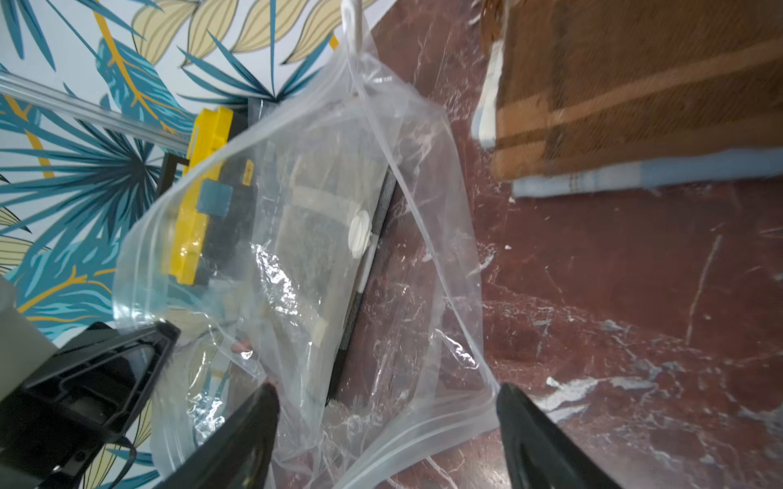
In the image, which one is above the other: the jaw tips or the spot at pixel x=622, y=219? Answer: The spot at pixel x=622, y=219.
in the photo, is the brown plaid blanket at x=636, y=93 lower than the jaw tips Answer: No.
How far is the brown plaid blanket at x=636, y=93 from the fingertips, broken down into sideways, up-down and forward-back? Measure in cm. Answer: 13.5 centimeters to the right, 8.8 centimeters up, 10.5 centimeters forward.
